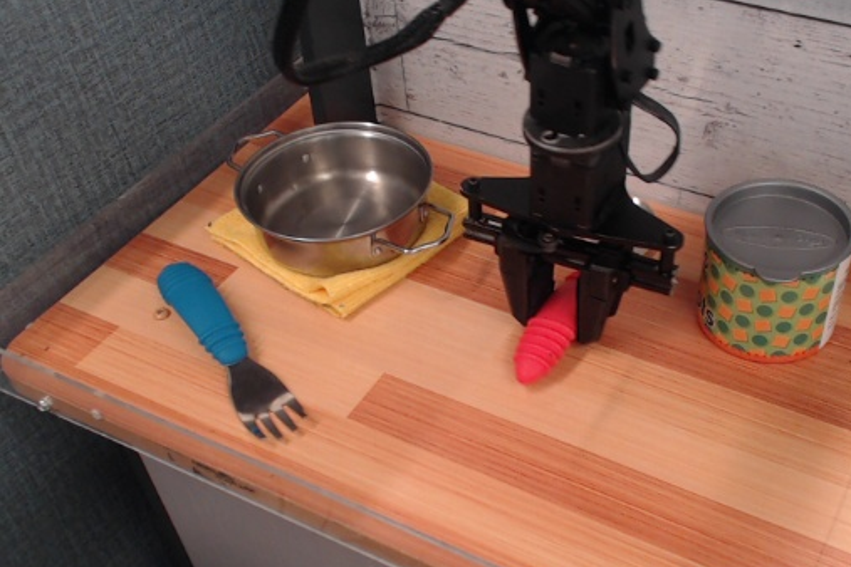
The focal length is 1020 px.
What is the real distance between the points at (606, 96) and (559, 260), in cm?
8.9
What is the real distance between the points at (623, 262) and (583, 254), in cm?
1.9
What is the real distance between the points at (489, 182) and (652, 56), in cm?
9.7
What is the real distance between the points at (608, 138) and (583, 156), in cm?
1.4
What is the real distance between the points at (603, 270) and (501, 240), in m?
0.049
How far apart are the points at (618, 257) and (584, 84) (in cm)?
8.8
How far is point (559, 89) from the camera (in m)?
0.389
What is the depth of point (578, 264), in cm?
45.7
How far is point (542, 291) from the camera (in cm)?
49.2
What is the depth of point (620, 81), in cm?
38.0
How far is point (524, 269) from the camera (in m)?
0.459
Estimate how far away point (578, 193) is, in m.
0.420
